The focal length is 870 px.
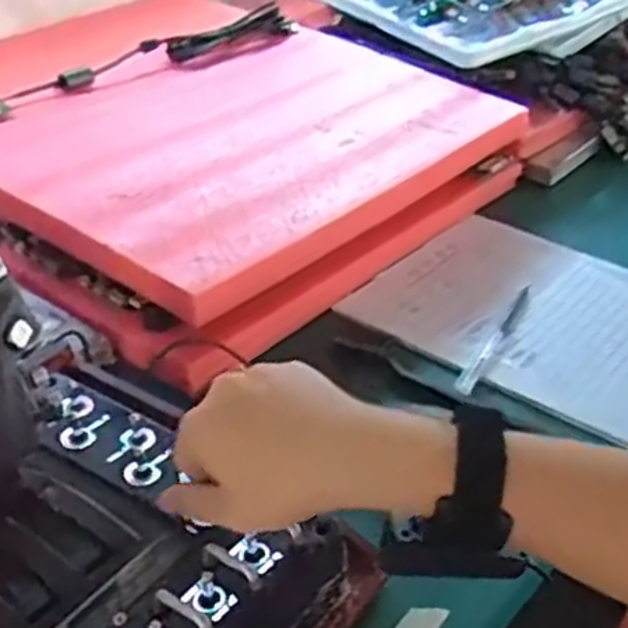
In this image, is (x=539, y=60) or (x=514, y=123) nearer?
(x=514, y=123)

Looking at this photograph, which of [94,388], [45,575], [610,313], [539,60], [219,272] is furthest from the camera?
[539,60]

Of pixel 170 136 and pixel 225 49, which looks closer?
pixel 170 136

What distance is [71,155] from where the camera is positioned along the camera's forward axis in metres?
0.72

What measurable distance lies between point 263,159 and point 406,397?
24.4 cm

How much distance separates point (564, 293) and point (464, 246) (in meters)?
0.10

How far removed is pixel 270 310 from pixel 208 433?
237 millimetres

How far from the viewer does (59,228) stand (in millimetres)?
646

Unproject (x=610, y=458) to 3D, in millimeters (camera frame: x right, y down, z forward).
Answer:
(134, 65, 376)

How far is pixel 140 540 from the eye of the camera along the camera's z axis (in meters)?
0.44

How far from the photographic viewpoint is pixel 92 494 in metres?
0.46

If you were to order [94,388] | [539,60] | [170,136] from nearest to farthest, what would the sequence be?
[94,388] < [170,136] < [539,60]

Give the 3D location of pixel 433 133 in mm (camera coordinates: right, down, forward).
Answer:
(107, -159, 779)

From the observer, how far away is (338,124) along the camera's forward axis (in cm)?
78.4

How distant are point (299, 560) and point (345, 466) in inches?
2.81

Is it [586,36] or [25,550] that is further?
[586,36]

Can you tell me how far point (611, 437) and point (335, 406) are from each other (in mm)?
270

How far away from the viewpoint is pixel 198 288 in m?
0.58

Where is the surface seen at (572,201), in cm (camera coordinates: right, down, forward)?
(25.8, -11.2, 85.3)

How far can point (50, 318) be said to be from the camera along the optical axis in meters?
0.66

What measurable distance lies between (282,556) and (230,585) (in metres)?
0.03

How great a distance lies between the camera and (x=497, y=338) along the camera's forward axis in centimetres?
65.1

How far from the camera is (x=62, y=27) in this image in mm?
1000
